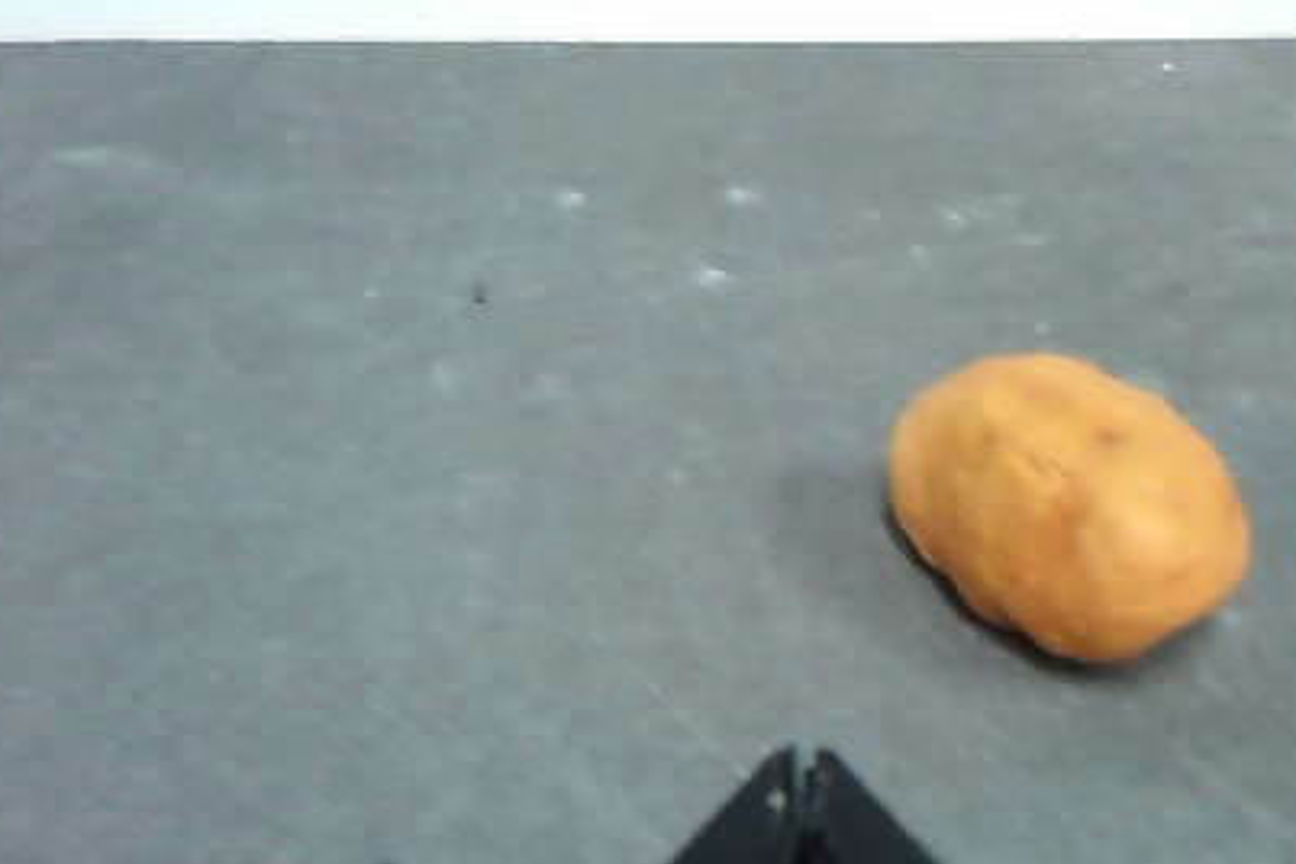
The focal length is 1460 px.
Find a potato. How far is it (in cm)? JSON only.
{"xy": [1081, 517], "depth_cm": 29.8}
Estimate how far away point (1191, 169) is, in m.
0.59
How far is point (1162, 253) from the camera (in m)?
0.52
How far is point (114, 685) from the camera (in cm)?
31.2
